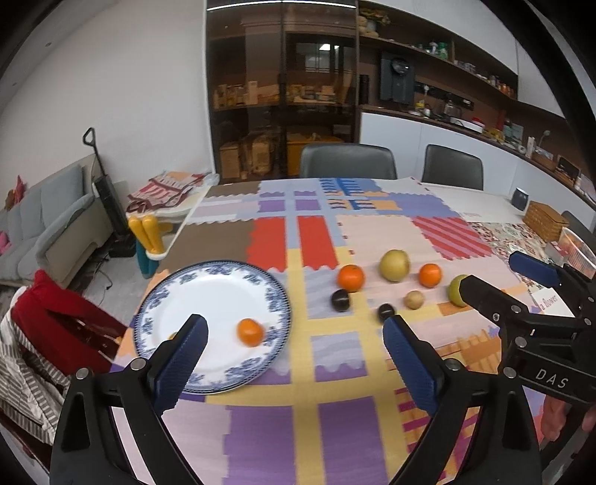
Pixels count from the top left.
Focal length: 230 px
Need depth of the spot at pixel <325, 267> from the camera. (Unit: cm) Roughly 37.2 cm
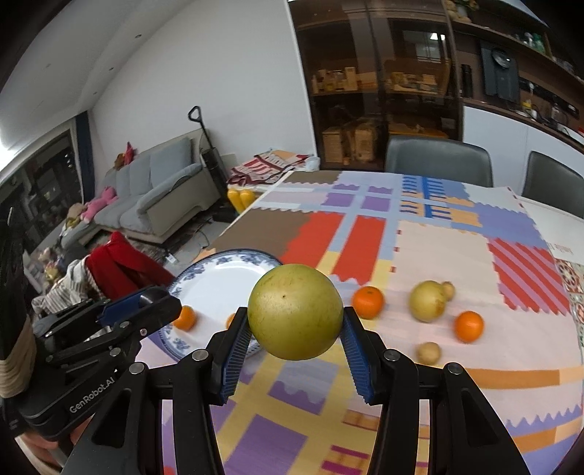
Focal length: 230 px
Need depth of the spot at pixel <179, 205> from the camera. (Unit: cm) Roughly 176.7 cm
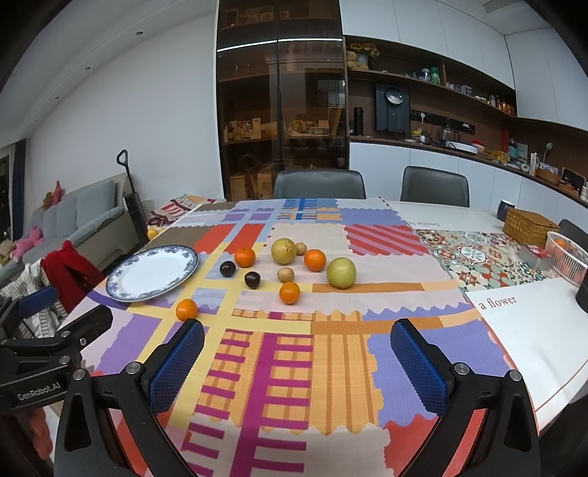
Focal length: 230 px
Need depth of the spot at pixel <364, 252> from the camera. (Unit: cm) Roughly 46.7 cm
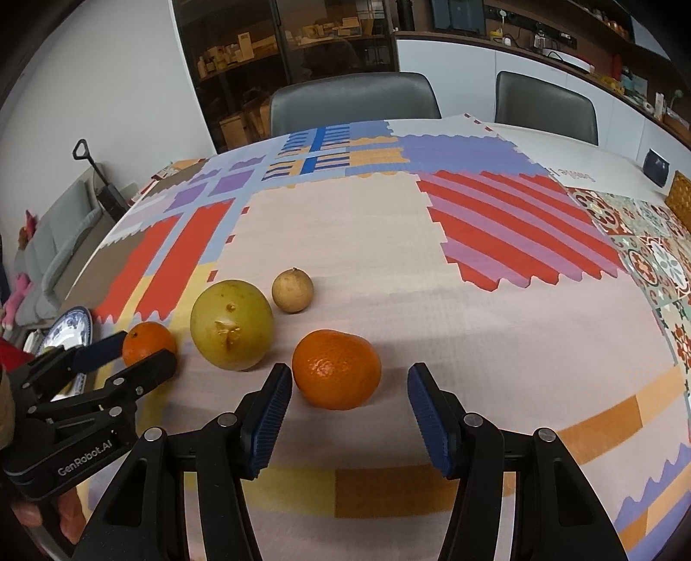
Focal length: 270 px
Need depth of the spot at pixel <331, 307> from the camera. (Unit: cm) Roughly 16.6 cm
